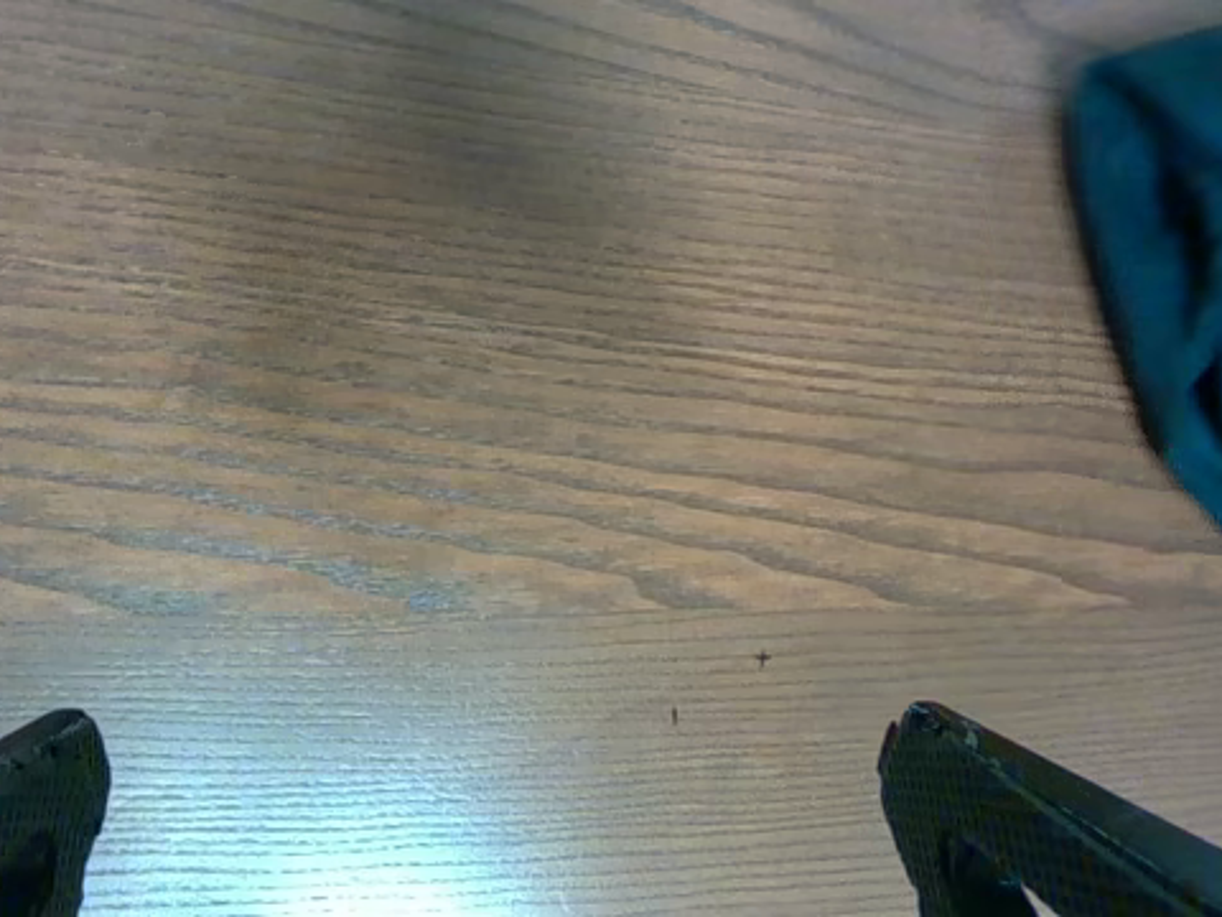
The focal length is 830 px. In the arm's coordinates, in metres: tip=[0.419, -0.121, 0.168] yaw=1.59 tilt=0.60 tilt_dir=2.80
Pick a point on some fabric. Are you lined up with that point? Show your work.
Fabric: pixel (1190, 105)
Where the gripper would land if lowered straight down: (366, 619)
Error right in the image ~ 0.325 m
Error up in the image ~ 0.203 m
Image right, in the arm's axes = (cos(yaw), sin(yaw)) = (cos(1.59), sin(1.59)) = (-0.019, 1.000)
Image up, in the arm's axes = (-sin(yaw), cos(yaw)) = (-1.000, -0.019)
Move = error right * image right + error up * image up = 0.325 * (-0.019, 1.000) + 0.203 * (-1.000, -0.019) = (-0.209, 0.321) m
Target = tip + move = (0.419, -0.121) + (-0.209, 0.321) = (0.210, 0.200) m
Length of the move = sqrt((-0.209)**2 + 0.321**2) = 0.383 m
Lined up (within 0.02 m)? 0.383 >= 0.02, so no
